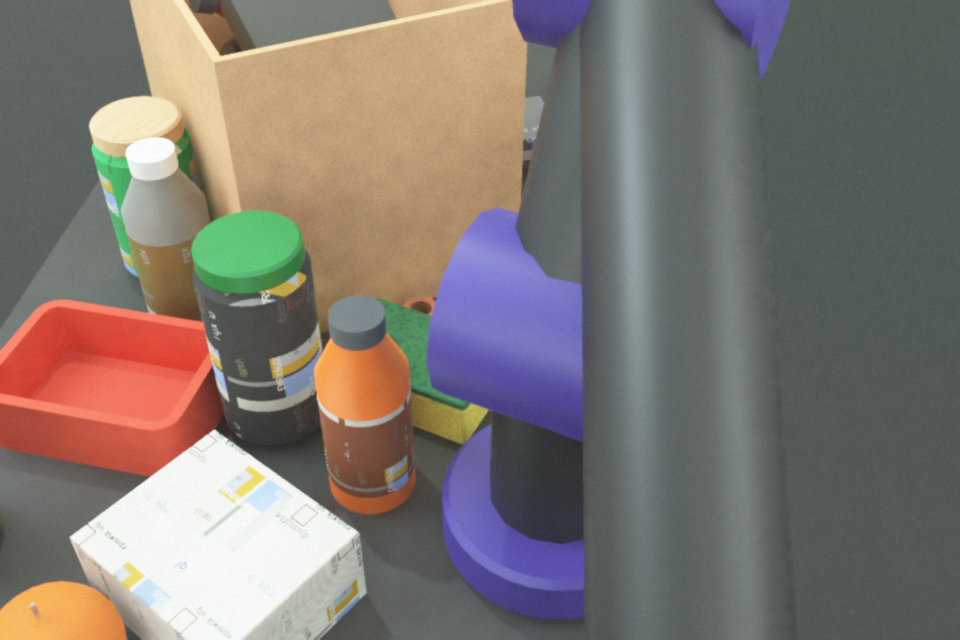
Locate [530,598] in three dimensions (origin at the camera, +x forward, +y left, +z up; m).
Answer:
(0.537, -0.027, -0.148)

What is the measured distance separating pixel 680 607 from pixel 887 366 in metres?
1.577

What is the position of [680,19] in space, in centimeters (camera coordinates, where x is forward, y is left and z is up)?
(40.0, -7.9, 11.9)

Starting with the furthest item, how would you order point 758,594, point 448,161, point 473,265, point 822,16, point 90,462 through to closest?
point 822,16 → point 448,161 → point 90,462 → point 473,265 → point 758,594

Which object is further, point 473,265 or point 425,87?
point 425,87

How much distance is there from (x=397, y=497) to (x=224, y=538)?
0.381 ft

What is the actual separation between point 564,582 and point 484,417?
15.8 centimetres

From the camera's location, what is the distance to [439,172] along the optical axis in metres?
0.684

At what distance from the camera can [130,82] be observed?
2513mm

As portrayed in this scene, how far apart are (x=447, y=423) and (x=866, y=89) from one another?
2.207 metres

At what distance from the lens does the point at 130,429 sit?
597 mm

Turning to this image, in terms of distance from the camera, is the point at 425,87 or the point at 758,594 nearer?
the point at 758,594

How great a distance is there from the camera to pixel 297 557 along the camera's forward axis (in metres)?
0.513

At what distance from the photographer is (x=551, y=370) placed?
1.476 feet

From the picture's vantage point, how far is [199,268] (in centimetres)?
55.9

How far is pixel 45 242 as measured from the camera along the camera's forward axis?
2023mm

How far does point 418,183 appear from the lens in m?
0.681
